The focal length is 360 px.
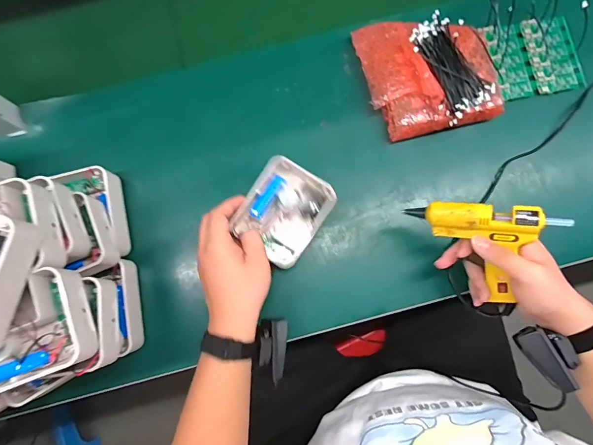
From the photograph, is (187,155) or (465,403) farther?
(187,155)

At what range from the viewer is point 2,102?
1.713 ft

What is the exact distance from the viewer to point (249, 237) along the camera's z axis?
0.437 meters

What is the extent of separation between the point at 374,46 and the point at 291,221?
0.960 ft

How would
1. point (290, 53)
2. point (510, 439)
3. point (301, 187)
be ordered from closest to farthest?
1. point (510, 439)
2. point (301, 187)
3. point (290, 53)

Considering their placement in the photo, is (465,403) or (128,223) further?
(128,223)

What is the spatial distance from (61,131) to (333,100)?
16.33 inches

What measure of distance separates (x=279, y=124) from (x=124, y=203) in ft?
0.852

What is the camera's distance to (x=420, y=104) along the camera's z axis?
50.6 centimetres

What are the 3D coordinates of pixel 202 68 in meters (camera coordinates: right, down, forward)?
(-0.152, -0.250, 0.582)

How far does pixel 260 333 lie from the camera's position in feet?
1.398

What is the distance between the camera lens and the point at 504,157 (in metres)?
0.524

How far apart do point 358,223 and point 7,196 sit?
0.415 metres

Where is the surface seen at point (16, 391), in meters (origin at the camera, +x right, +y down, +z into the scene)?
(-0.321, 0.194, 0.416)

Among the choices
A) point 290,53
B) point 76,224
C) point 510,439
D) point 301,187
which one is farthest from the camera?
point 290,53

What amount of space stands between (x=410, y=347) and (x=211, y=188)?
0.433 meters

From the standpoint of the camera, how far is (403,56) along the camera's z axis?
0.517m

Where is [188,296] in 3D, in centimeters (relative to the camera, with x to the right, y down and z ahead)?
(-17.3, 11.8, 57.5)

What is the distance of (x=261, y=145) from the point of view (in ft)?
1.869

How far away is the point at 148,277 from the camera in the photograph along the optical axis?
53.6 centimetres

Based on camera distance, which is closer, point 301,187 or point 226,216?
point 226,216

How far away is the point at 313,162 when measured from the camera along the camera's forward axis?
0.546m

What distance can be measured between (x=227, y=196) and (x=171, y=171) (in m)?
0.094
